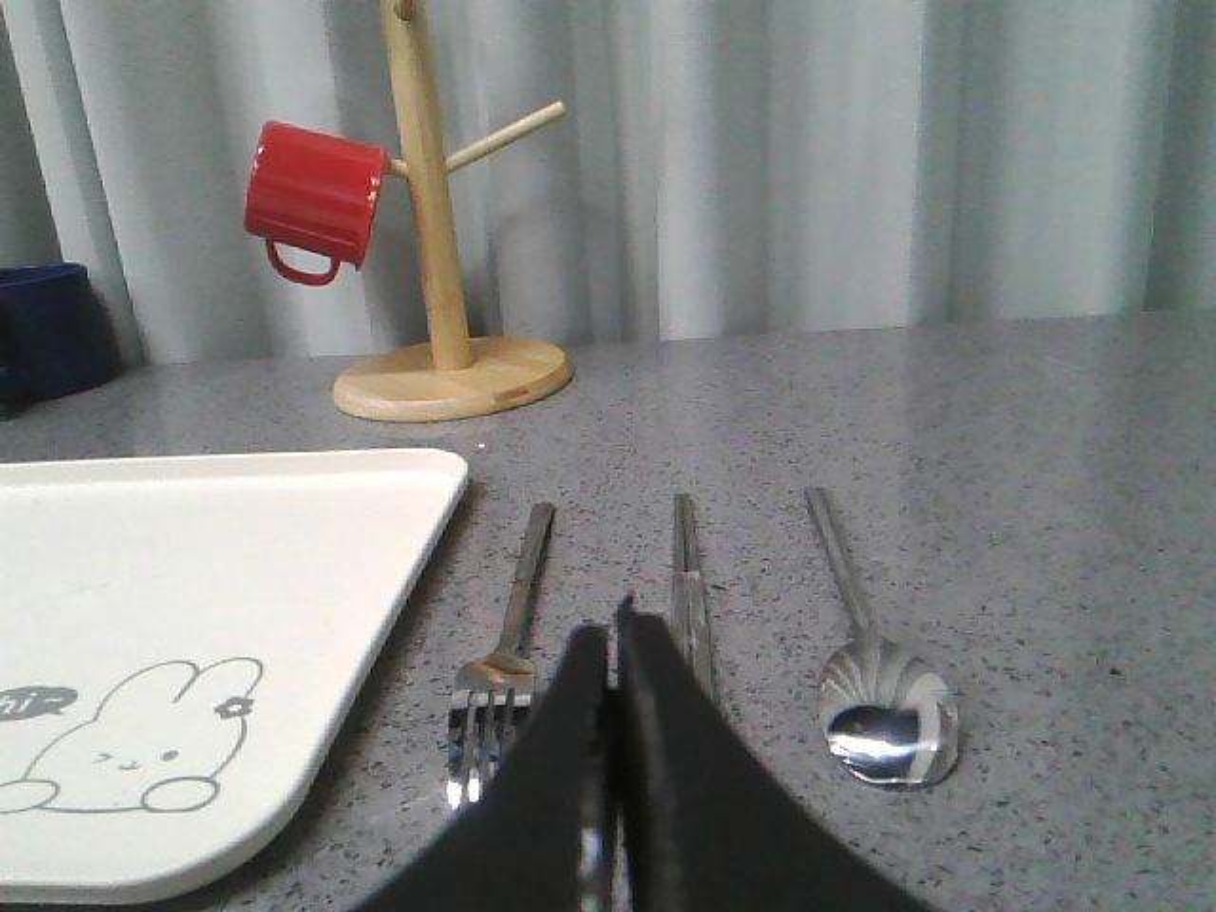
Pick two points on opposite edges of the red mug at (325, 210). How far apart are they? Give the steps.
True size ≈ 6.6 cm
Opposite edges: (248, 193), (370, 221)
Size in pixels = sqrt((370 - 248)^2 + (221 - 193)^2) = 125 px
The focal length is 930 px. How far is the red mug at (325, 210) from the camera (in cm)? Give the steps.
Depth = focal length * true size / size in pixels = 930 * 6.6 / 125 = 49.1 cm
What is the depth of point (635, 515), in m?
0.403
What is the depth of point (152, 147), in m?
0.657
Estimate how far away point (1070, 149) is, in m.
0.616
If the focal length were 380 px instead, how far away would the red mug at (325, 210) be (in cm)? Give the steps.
Depth = focal length * true size / size in pixels = 380 * 6.6 / 125 = 20.1 cm
